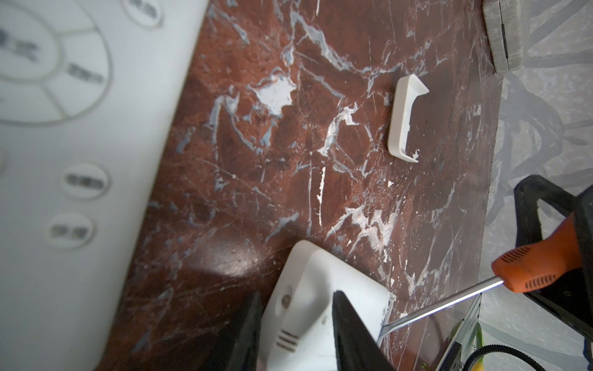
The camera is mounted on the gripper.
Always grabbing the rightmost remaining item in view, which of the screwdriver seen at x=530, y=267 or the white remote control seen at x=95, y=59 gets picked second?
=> the white remote control
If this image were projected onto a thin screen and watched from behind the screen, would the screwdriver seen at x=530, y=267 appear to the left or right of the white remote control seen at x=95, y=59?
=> left
